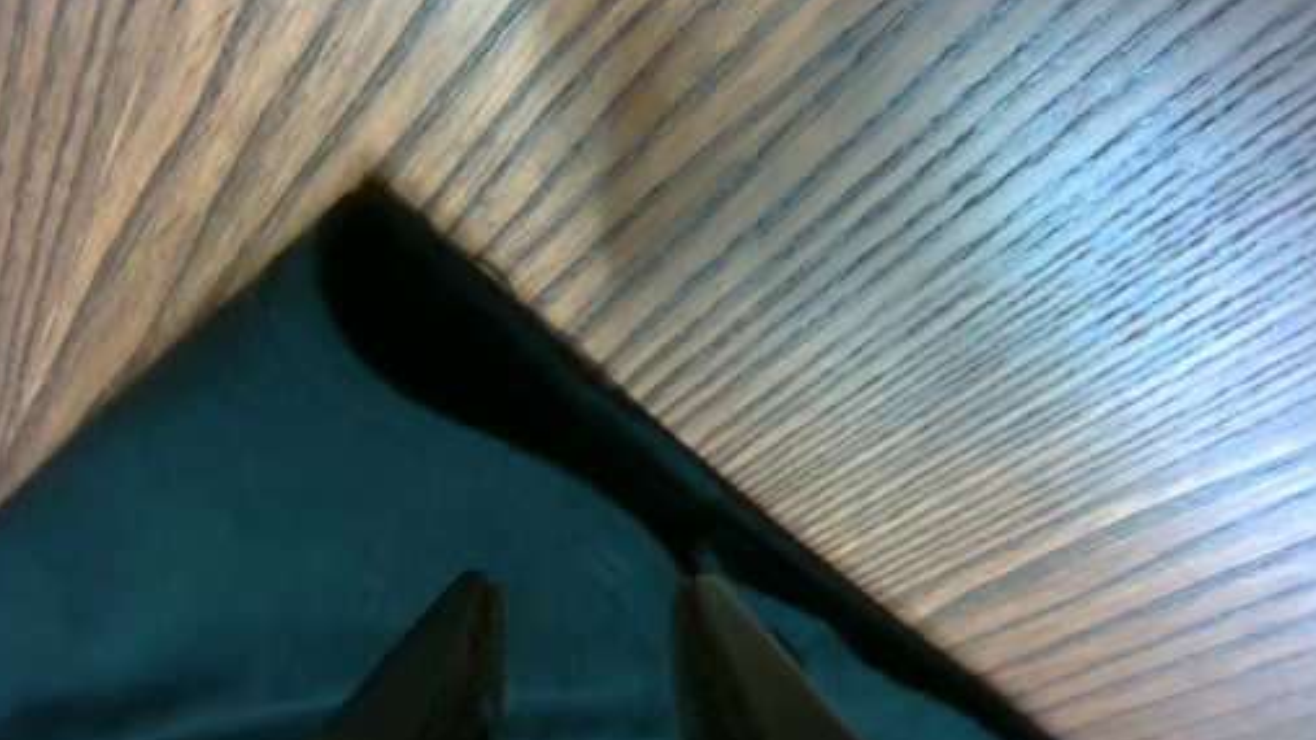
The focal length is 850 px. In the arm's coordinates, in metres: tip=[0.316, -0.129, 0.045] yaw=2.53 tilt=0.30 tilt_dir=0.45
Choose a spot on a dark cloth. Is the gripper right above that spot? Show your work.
Dark cloth: at (369, 442)
Spot straight below the gripper: (633, 321)
Error right in the image ~ -0.051 m
Error up in the image ~ -0.037 m
Image right, in the arm's axes = (cos(yaw), sin(yaw)) = (cos(2.53), sin(2.53)) = (-0.819, 0.574)
Image up, in the arm's axes = (-sin(yaw), cos(yaw)) = (-0.574, -0.819)
Move = error right * image right + error up * image up = -0.051 * (-0.819, 0.574) + (-0.037) * (-0.574, -0.819) = (0.063, 0.001) m
New position = tip + move = (0.316, -0.129) + (0.063, 0.001) = (0.379, -0.128) m
Distance to move = sqrt(0.063**2 + 0.001**2) = 0.063 m
Lined up (within 0.02 m)? 0.063 >= 0.02, so no
